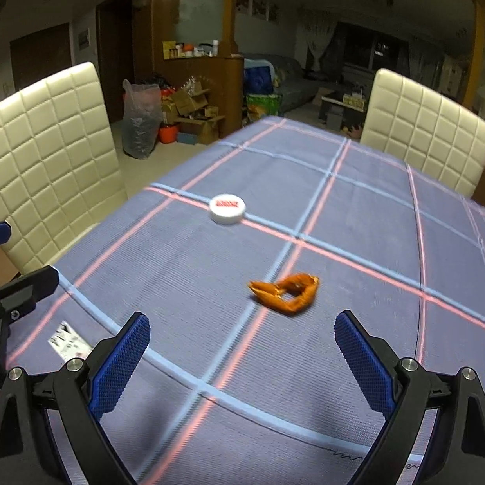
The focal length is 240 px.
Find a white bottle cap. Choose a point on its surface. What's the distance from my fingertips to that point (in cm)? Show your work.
Where the fingertips would meet: pixel (244, 317), depth ≈ 12.9 cm
White bottle cap: pixel (226, 207), depth ≈ 25.1 cm
Ahead = object depth − fingertip depth = 25.1 − 12.9 = 12.2 cm
Right of the fingertips ≈ -1.7 cm
Down from the fingertips ≈ -8.2 cm
Distance = √(ahead² + right² + down²) = √(12.2² + (-1.7)² + (-8.2)²) = 14.8 cm
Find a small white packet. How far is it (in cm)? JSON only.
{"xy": [67, 343], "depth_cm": 15.0}
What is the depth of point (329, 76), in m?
4.279
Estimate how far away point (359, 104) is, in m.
2.416
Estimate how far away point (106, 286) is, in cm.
19.1
